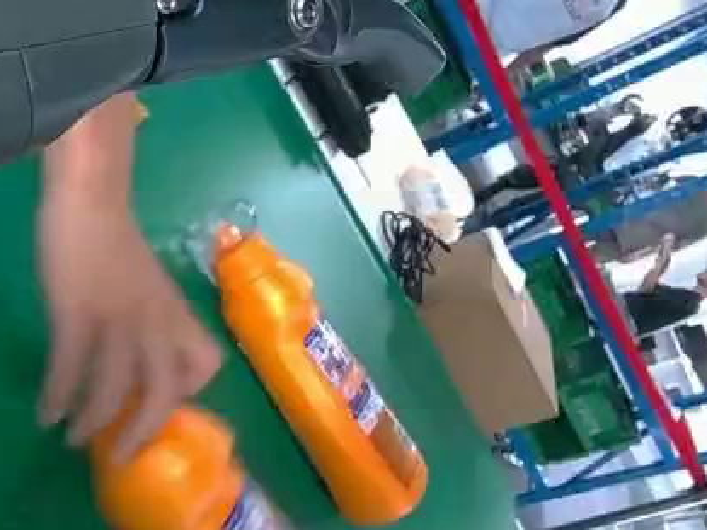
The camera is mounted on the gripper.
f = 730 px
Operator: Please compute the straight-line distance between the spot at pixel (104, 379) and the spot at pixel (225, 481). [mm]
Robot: Between the spot at pixel (104, 379) and the spot at pixel (225, 481), the distance is 83 mm.
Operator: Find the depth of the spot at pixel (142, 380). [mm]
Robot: The range from the camera to the spot at pixel (142, 380) is 356 mm.
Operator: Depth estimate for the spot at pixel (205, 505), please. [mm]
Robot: Seen from the camera, the spot at pixel (205, 505) lies at a depth of 359 mm.
